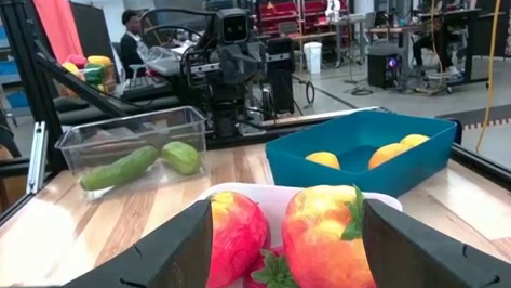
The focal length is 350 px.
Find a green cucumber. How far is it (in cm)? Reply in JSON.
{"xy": [110, 175], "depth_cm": 57.3}
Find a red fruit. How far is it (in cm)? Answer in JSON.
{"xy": [240, 221], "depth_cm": 30.3}
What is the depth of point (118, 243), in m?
0.45
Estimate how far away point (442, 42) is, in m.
4.03
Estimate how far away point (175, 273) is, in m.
0.07
